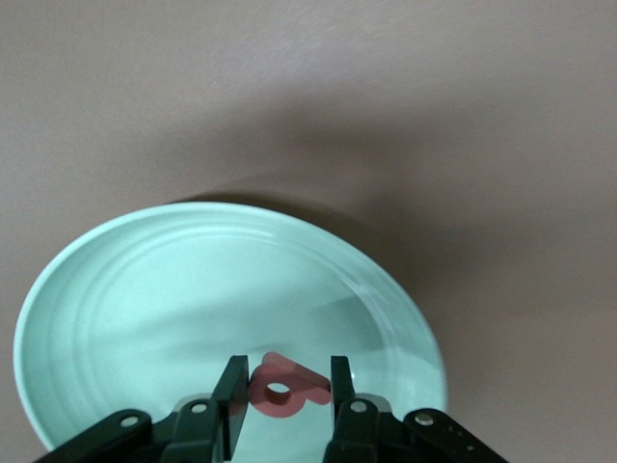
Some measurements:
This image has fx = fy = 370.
Quick check: how far is the green plate @ x=193, y=288 from the spot at x=271, y=149? (in m) Number only.
Answer: 0.074
How far away does the green plate @ x=193, y=288 sit from the point where this was shot? (in m) Number only.
Answer: 0.174
camera to the spot at x=42, y=367 distance pls
(in m) Number only.
Answer: 0.176
